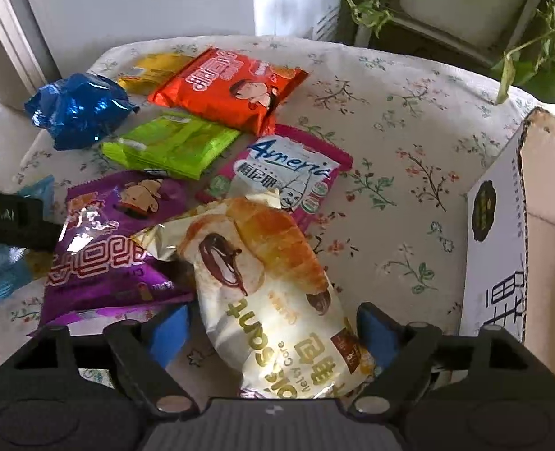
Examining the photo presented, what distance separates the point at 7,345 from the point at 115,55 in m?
0.315

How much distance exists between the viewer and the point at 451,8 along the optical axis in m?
0.401

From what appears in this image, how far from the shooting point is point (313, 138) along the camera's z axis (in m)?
0.222

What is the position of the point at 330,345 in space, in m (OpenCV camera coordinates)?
(0.020, 0.045, 0.119)

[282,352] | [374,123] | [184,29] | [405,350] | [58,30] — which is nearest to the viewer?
[405,350]

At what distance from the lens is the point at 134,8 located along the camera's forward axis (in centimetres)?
33.9

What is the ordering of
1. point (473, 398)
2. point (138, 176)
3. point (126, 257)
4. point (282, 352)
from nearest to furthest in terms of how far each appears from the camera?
point (473, 398), point (282, 352), point (126, 257), point (138, 176)

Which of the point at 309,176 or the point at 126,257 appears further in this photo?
the point at 309,176

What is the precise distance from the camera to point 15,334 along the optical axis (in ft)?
0.522

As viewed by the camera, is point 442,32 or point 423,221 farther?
point 442,32

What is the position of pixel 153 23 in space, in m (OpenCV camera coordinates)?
(-0.159, -0.261, 0.353)

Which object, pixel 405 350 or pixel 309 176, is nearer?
pixel 405 350

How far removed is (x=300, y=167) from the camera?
0.687ft

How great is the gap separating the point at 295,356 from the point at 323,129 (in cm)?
18.3

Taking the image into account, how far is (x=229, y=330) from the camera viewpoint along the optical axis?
114mm

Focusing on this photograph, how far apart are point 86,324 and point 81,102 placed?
6.15 inches

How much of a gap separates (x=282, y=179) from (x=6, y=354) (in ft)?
0.715

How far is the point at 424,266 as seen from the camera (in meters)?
0.192

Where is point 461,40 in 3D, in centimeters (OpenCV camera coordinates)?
(31.0, -31.1, 43.9)

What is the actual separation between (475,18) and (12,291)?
0.656 meters

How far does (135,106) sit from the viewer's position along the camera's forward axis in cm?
23.2

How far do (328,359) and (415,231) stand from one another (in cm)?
12.1

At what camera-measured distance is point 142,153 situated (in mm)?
188
